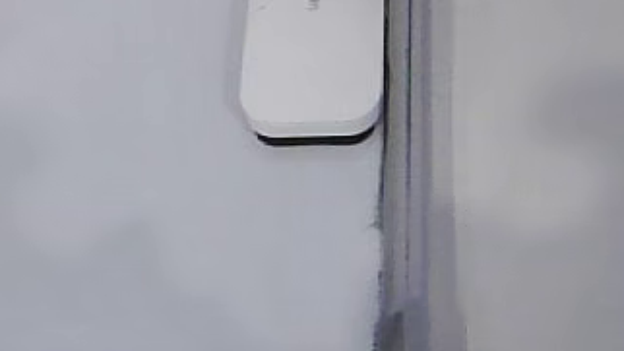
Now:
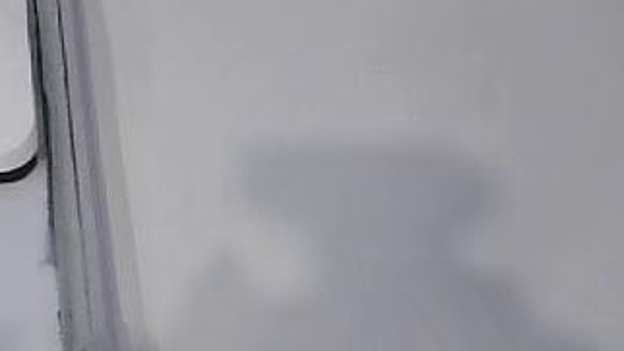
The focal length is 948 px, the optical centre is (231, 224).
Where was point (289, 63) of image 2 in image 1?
out of view
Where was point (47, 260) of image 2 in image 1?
[374, 224]
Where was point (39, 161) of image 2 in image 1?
[377, 129]
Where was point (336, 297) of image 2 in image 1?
out of view
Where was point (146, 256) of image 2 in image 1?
[465, 232]
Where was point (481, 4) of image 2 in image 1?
out of view
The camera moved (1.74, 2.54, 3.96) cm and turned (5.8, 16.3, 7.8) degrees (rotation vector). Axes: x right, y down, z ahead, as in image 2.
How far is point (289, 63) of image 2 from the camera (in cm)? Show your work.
Match in image 1: out of view, so can't triangulate
Estimated depth ≈ 41.2 cm
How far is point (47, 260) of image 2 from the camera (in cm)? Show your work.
Match in image 1: (374, 224)
Lens distortion: small
With the camera's turn undone = (374, 224) rotated by (-5.8, -16.3, -7.8) degrees = (108, 320)
Parallax in x = 108 - 47 = 61 px
Pixels from centre = 108 - 231 = -123 px
Depth = (focal length · move right - pixels from centre · move ahead) / parallax = (948 · 1.74 - (-123) · 3.96) / 61 = (1649.52 - (-487.08)) / 61 = 2136.6 / 61 = 35.0 cm
